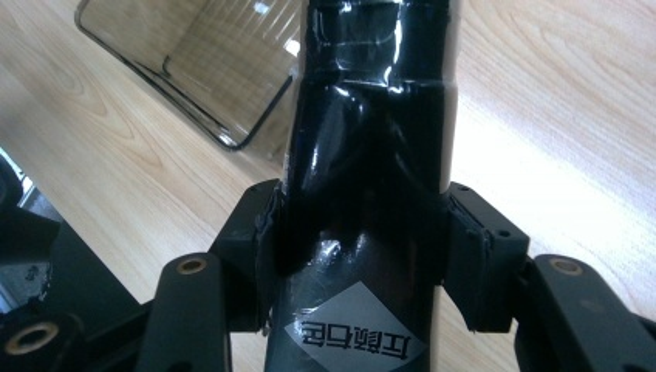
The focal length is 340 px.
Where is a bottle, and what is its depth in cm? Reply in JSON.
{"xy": [361, 259], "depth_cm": 7.7}
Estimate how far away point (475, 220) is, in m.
0.078
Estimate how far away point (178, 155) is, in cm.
27.6
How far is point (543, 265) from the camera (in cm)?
6.6
